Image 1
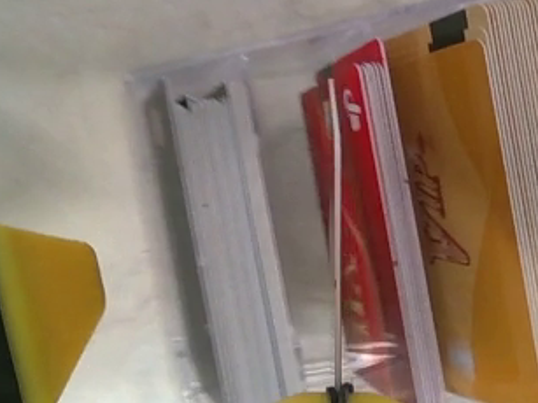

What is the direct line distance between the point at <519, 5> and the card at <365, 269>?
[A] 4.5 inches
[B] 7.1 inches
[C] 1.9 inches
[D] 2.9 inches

D

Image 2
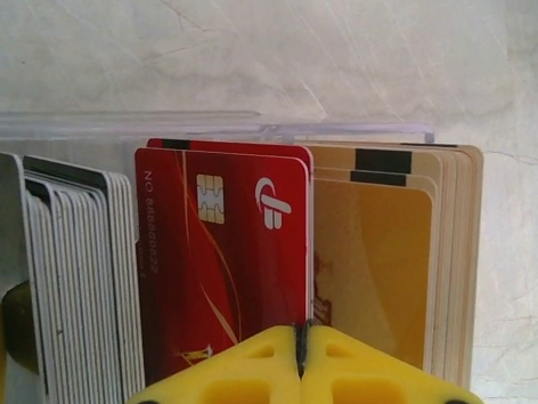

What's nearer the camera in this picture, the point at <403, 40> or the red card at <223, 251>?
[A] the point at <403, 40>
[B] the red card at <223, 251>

B

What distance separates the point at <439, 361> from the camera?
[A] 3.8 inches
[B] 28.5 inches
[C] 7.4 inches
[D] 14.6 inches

A

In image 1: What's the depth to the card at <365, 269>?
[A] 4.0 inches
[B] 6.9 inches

B

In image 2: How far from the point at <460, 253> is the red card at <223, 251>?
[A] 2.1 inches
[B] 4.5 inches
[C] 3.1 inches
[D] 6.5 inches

A

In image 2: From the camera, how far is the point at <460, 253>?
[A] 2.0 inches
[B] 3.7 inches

B

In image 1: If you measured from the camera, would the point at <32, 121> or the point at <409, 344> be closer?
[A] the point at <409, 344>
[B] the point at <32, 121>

A

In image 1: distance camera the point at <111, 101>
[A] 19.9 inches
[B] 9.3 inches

B

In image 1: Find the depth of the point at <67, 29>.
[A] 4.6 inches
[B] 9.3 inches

B

